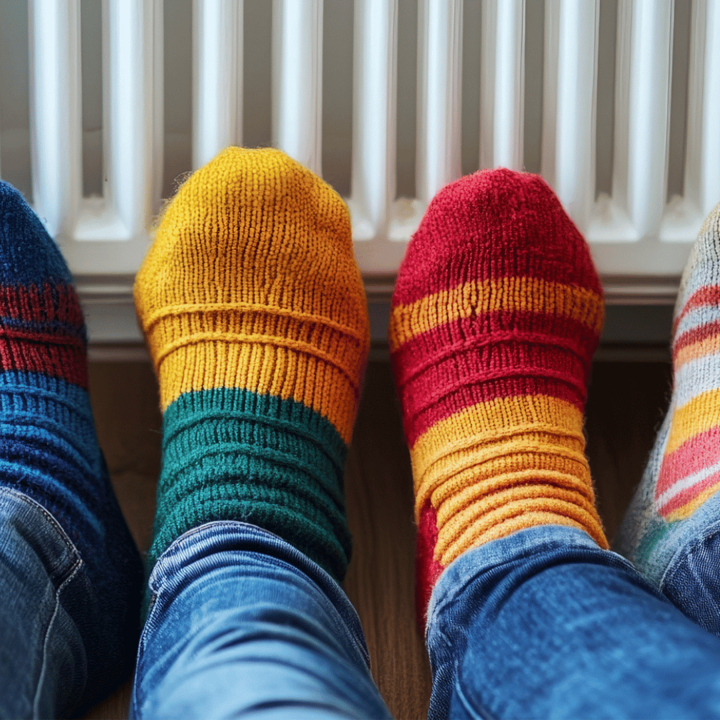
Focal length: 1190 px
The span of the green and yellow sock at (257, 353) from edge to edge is 102 mm.
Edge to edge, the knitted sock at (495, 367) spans 95 mm.
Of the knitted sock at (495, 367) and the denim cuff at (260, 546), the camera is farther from the knitted sock.
